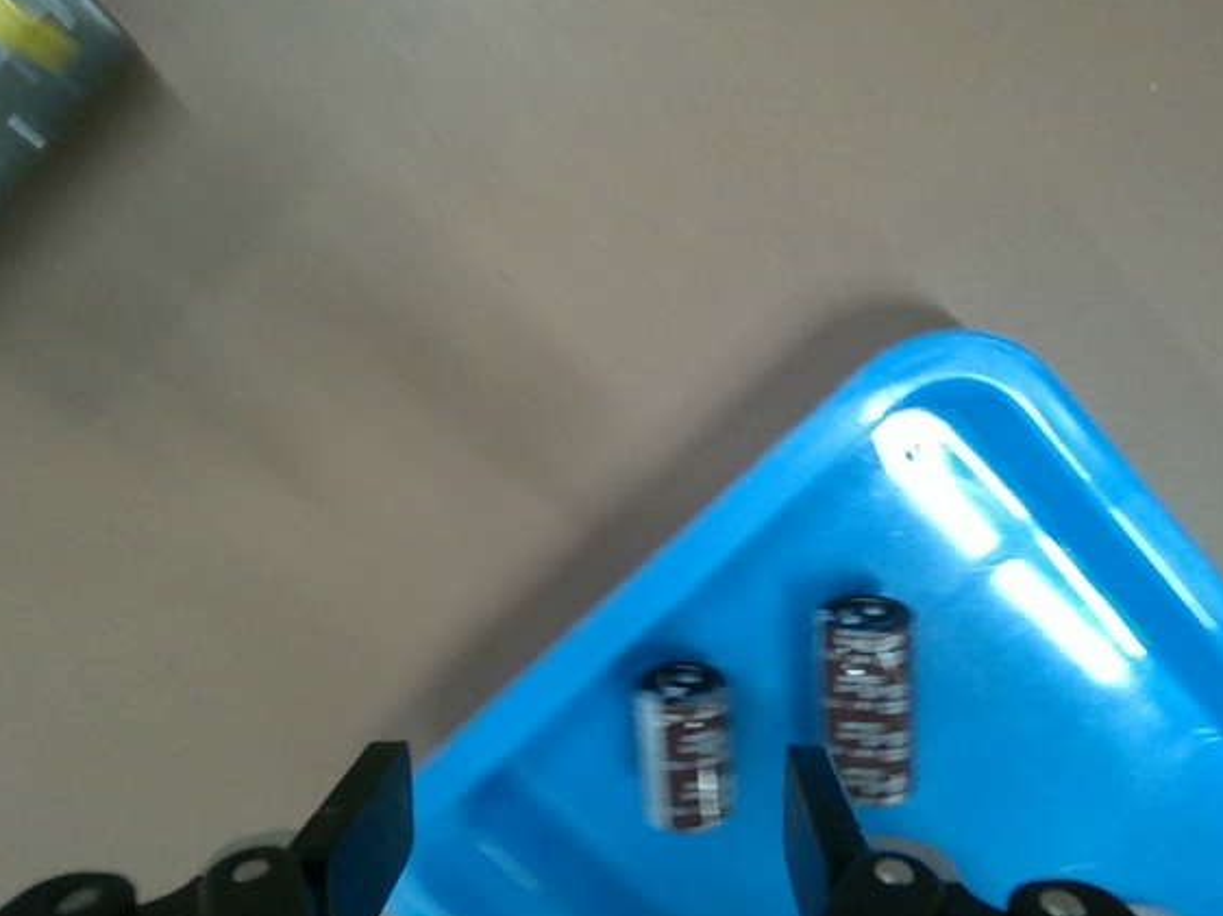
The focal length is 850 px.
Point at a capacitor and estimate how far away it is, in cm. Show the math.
Position in the image: (682, 697)
Endpoints: (680, 662), (688, 829)
Size in pixels = √((688 − 680)² + (829 − 662)²) = 167 px
True size ≈ 5.2 cm
Depth = focal length × true size / size in pixels = 850 × 5.2 / 167 = 26.5 cm
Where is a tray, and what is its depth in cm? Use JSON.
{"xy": [1123, 738], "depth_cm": 28.8}
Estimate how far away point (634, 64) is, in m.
0.240
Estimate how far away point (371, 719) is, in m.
0.290
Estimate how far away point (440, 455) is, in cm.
26.7
